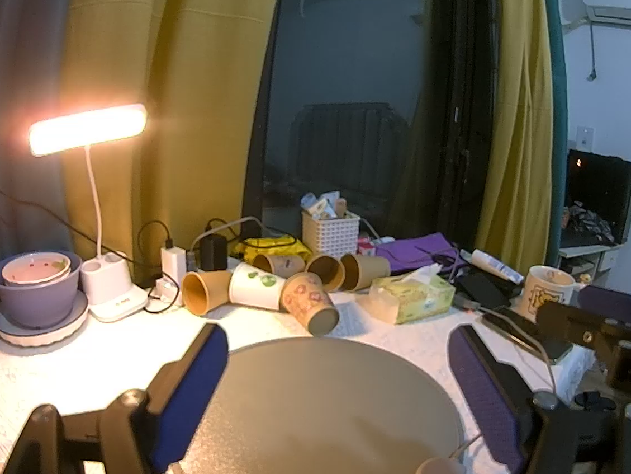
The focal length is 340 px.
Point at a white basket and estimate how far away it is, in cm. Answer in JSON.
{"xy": [336, 238], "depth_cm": 70.1}
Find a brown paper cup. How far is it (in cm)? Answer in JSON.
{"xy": [304, 299], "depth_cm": 48.8}
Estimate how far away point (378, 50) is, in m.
0.923
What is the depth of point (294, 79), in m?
0.742
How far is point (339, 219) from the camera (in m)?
0.704
